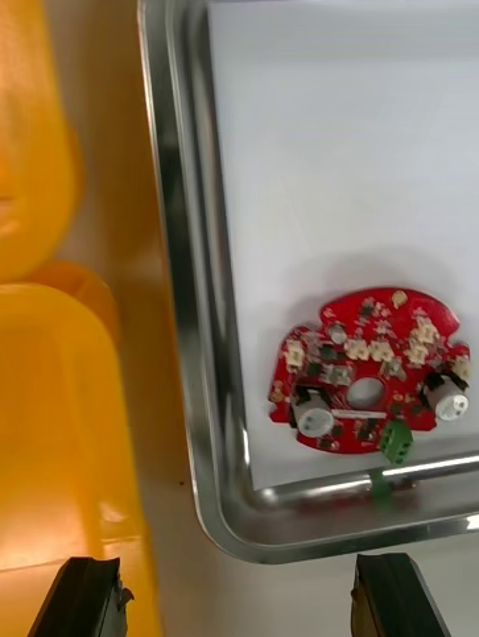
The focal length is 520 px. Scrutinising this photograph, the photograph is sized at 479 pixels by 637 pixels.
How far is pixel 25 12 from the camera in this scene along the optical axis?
0.128 metres

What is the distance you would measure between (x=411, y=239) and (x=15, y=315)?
0.538 ft

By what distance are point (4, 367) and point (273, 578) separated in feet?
0.589

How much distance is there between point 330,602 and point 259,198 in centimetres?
22.9

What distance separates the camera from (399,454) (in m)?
0.244

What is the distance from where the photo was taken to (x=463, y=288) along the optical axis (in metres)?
0.239

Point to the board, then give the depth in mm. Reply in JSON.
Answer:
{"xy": [371, 369], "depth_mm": 234}

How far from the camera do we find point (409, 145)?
0.708ft

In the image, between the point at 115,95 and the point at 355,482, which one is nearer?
the point at 115,95

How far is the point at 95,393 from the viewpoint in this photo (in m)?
0.161

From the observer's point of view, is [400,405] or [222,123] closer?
[222,123]

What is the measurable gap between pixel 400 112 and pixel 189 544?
0.742 feet

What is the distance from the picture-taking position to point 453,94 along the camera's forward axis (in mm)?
212

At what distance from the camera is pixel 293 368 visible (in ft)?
0.741

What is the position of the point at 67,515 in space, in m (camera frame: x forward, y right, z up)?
(0.247, -0.082, -0.095)

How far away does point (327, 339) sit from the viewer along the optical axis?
0.223 meters

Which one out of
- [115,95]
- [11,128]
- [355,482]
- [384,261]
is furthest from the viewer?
[355,482]

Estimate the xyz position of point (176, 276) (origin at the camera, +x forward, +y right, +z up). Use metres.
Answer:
(0.190, -0.023, 0.015)
